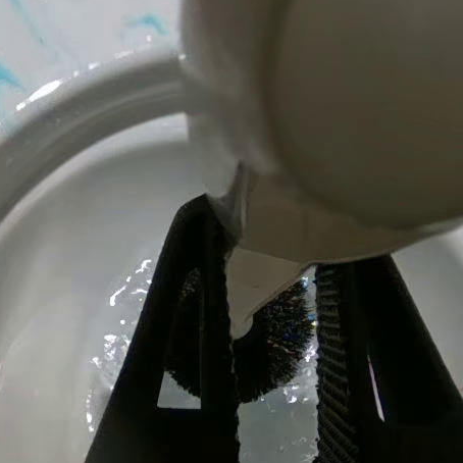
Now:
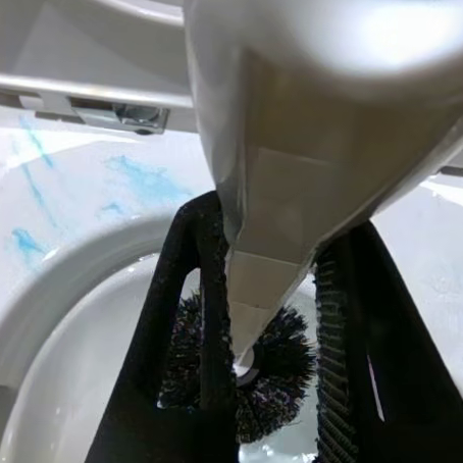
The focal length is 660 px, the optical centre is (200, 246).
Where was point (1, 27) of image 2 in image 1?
out of view
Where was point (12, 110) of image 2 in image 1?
out of view
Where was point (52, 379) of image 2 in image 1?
out of view
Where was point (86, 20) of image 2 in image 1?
out of view
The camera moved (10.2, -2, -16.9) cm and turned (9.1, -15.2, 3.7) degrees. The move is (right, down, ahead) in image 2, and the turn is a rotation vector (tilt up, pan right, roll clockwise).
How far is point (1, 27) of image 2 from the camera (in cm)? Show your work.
In image 1: out of view, so can't triangulate
Estimated depth ≈ 37.7 cm
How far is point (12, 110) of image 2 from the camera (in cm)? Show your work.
In image 1: out of view, so can't triangulate
Estimated depth ≈ 47.0 cm
